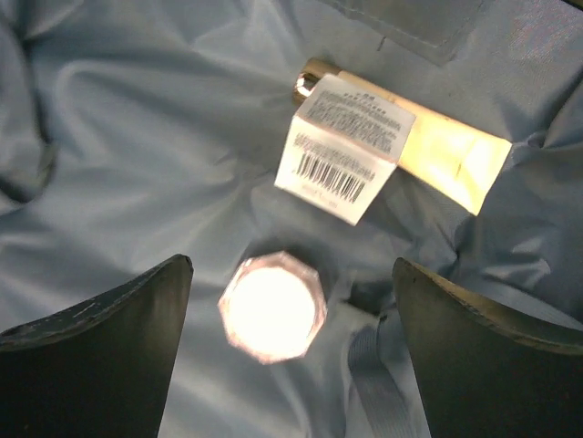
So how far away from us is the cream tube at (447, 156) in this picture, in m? About 0.225 m from the camera.
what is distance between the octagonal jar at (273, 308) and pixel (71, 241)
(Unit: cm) Around 15.8 cm, point to point.
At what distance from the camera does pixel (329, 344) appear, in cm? Close to 24.0 cm.
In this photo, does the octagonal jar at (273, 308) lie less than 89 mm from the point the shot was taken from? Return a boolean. false
